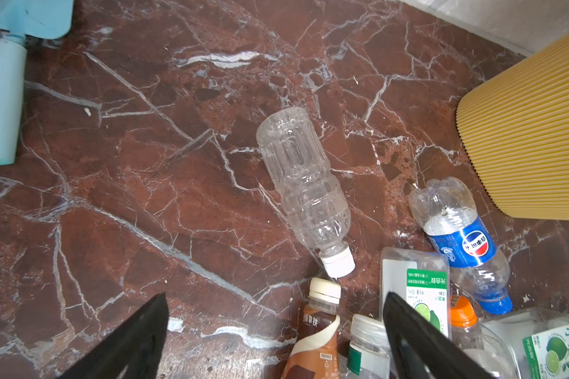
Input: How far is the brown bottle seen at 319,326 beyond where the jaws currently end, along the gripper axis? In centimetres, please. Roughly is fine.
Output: 7 cm.
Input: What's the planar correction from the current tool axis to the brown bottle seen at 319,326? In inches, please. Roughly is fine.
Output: 2 in to the right, 5 in down.
